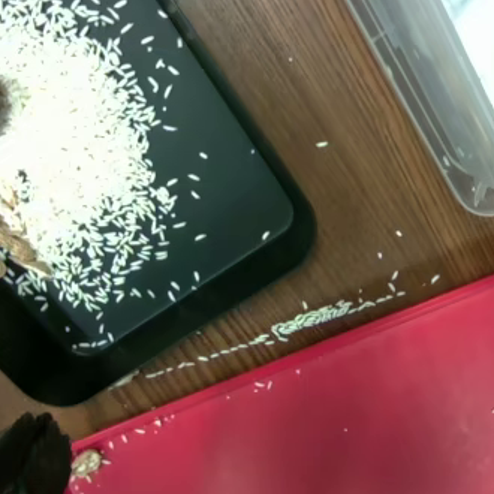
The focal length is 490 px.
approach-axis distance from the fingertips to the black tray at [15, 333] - 0.16 meters
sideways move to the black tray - left: 0.16 meters
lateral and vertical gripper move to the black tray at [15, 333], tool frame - left: 0.16 meters; down: 0.08 meters
